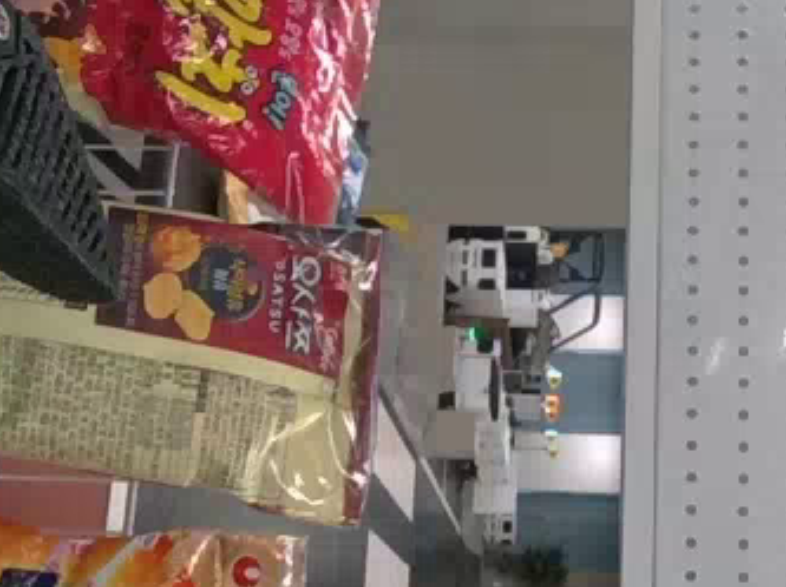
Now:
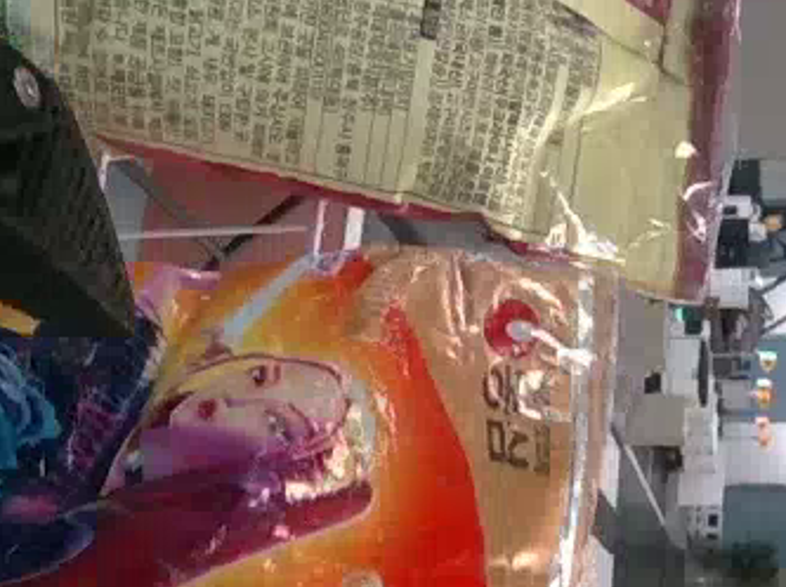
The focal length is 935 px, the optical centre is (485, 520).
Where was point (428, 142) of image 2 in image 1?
[201, 461]
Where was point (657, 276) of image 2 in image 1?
[329, 517]
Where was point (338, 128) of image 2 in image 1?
[152, 457]
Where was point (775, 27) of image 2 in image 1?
[531, 123]
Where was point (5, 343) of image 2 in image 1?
out of view
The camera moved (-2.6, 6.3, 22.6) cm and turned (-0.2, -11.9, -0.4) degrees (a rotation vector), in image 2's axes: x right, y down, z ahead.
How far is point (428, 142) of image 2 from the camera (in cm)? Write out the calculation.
Match in image 1: (201, 461)
Lens distortion: small
Without the rotation = (201, 461) rotated by (0.2, 11.9, 0.4) degrees = (404, 459)
Shift in y = 459 - 142 = 317 px
Pixels from centre = 459 - 520 = -61 px
Depth = (focal length * move down - pixels from centre * move ahead) / shift = (935 * 6.3 - (-61) * 22.6) / 317 = (5890.5 - (-1378.6)) / 317 = 7269.1 / 317 = 22.9 cm
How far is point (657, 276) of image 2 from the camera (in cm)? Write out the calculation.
Match in image 1: (329, 517)
Lens distortion: small
Without the rotation = (329, 517) rotated by (0.2, 11.9, 0.4) degrees = (525, 513)
Shift in y = 513 - 276 = 237 px
Pixels from centre = 513 - 520 = -7 px
Depth = (focal length * move down - pixels from centre * move ahead) / shift = (935 * 6.3 - (-7) * 22.6) / 237 = (5890.5 - (-158.2)) / 237 = 6048.7 / 237 = 25.5 cm
